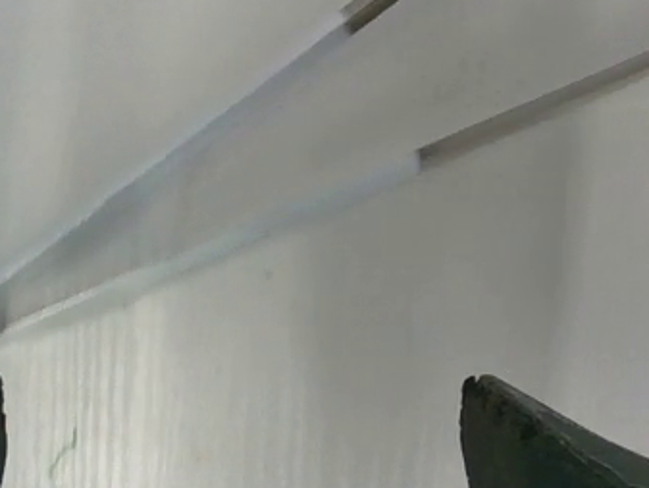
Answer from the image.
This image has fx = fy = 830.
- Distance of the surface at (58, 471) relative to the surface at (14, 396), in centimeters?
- 2.7 centimetres.
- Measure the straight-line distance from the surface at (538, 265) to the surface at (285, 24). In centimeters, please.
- 9.9 centimetres.
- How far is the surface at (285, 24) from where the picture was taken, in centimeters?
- 24.5 centimetres.
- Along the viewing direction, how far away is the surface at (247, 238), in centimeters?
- 24.3 centimetres.
